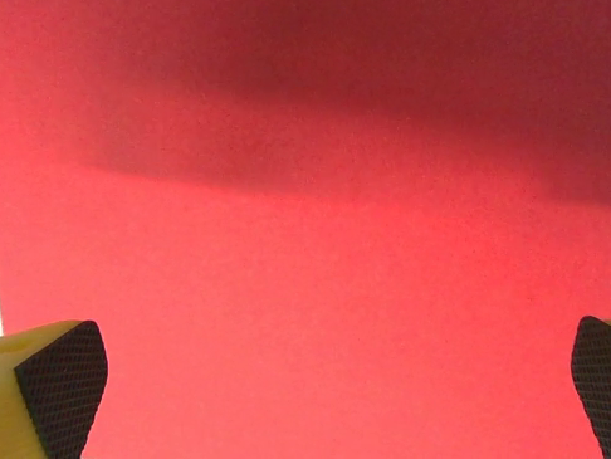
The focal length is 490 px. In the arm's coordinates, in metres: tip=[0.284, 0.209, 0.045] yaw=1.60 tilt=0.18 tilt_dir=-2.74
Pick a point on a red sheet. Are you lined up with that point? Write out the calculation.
Red sheet: pixel (332, 126)
Where the gripper would land: (348, 252)
Gap right in the picture ≈ -0.003 m
Gap up in the picture ≈ 0.034 m
Picture right, in the arm's axes = (cos(yaw), sin(yaw)) = (cos(1.60), sin(1.60)) = (-0.029, 1.000)
Picture up, in the arm's axes = (-sin(yaw), cos(yaw)) = (-1.000, -0.029)
Move = gap right × picture right + gap up × picture up = -0.003 × (-0.029, 1.000) + 0.034 × (-1.000, -0.029) = (-0.034, -0.004) m
Target = tip + move = (0.284, 0.209) + (-0.034, -0.004) = (0.250, 0.205) m
Length of the move = √((-0.034)² + (-0.004)²) = 0.034 m
Lined up (within 0.02 m)? 0.034 ≥ 0.02, so no
